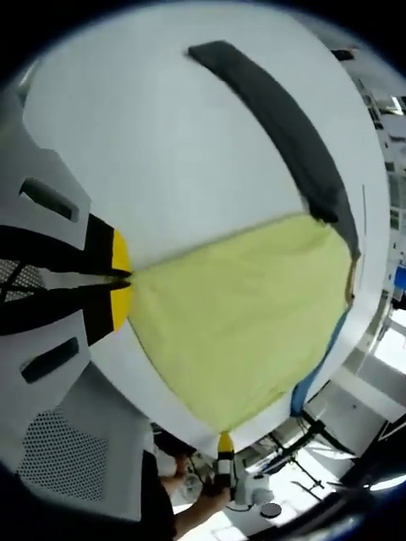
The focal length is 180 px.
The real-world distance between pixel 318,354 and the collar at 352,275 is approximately 19.2 cm.
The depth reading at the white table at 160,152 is 10.5 cm.
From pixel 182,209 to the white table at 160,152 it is 4.9 cm.
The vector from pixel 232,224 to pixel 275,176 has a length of 7.6 cm.
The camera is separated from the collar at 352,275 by 29.1 cm.
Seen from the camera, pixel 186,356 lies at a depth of 16.3 cm.
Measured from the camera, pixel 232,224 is 14.7 cm away.
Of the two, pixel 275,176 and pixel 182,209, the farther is pixel 275,176.
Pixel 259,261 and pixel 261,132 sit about 13.6 cm from each other.
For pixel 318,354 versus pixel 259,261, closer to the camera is pixel 259,261.
